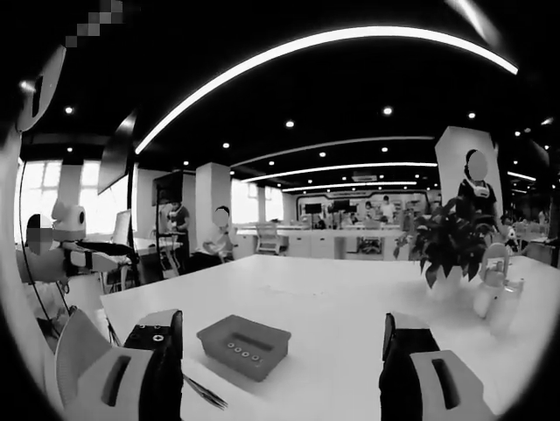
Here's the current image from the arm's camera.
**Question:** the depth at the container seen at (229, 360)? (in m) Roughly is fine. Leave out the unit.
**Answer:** 0.3

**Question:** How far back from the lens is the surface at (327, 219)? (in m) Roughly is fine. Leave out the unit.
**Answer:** 5.0

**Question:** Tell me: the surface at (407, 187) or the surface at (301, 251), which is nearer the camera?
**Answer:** surface at (301, 251)

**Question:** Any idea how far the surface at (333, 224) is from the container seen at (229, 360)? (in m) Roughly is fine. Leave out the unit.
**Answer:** 4.8

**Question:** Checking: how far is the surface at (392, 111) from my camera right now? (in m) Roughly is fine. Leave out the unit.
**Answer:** 2.1

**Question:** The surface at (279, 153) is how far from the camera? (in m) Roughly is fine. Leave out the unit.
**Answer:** 3.9

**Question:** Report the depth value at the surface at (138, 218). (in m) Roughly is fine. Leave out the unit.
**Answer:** 3.3

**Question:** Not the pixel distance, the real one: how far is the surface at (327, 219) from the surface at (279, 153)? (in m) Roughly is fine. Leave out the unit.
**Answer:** 2.2

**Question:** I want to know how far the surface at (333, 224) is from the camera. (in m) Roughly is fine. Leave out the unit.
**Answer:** 4.9

